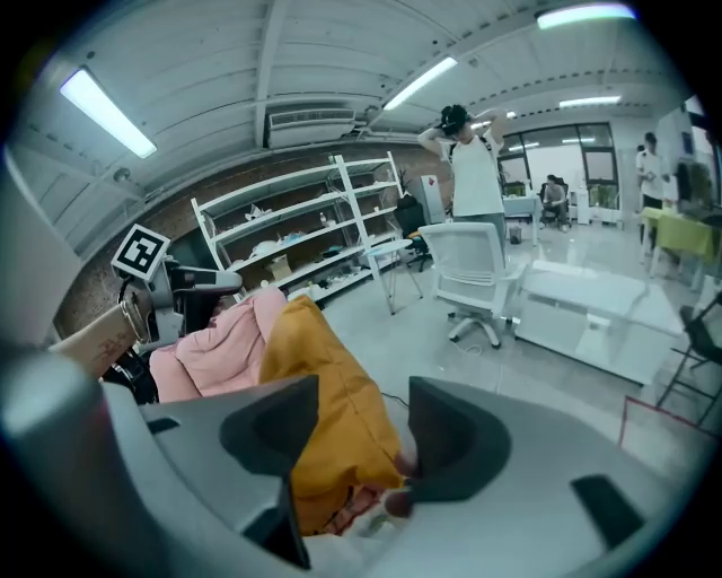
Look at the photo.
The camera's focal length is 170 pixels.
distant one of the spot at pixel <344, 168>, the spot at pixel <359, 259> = spot at pixel <359, 259>
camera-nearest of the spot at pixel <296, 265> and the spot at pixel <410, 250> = spot at pixel <296, 265>
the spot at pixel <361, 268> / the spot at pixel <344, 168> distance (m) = 1.58
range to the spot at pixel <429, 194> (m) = 3.14
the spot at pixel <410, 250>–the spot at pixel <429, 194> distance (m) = 1.31
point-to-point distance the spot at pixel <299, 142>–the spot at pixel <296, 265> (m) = 2.07
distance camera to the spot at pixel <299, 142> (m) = 2.15
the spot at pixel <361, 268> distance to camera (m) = 2.87
